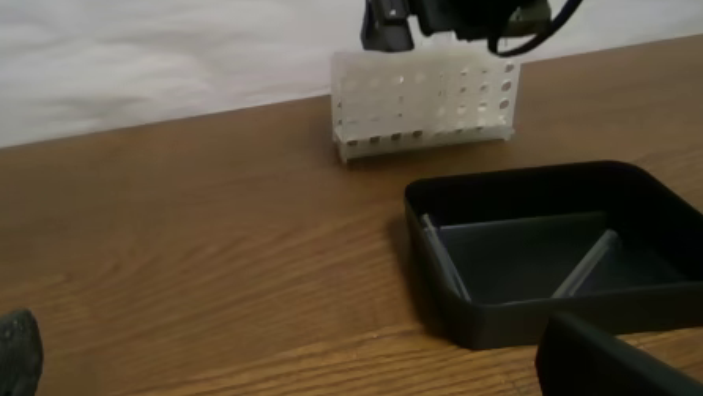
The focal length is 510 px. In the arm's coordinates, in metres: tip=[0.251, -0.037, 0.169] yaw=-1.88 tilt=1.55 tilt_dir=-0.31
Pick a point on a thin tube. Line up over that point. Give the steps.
Thin tube: pixel (587, 268)
Spot straight below the gripper: below the picture
Error right in the picture: about 0.192 m
Error up in the picture: about 0.215 m
Picture right, in the arm's axes = (cos(yaw), sin(yaw)) = (cos(-1.88), sin(-1.88)) = (-0.304, -0.953)
Picture up, in the arm's axes = (-sin(yaw), cos(yaw)) = (0.953, -0.304)
Move = error right * picture right + error up * picture up = 0.192 * (-0.304, -0.953) + 0.215 * (0.953, -0.304) = (0.147, -0.248) m
New position = tip + move = (0.251, -0.037) + (0.147, -0.248) = (0.398, -0.285) m
Distance to move = sqrt(0.147^2 + (-0.248)^2) = 0.288 m
Lined up already (within 0.02 m)? 0.288 >= 0.02, so no
